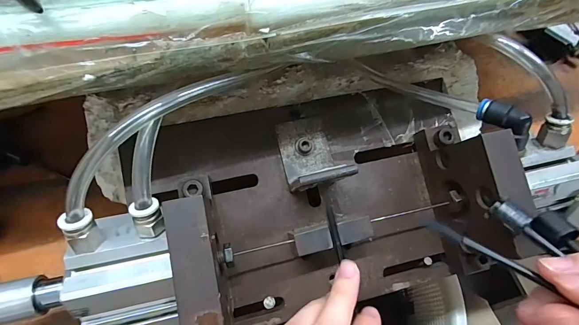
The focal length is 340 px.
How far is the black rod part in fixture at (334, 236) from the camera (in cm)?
21.0
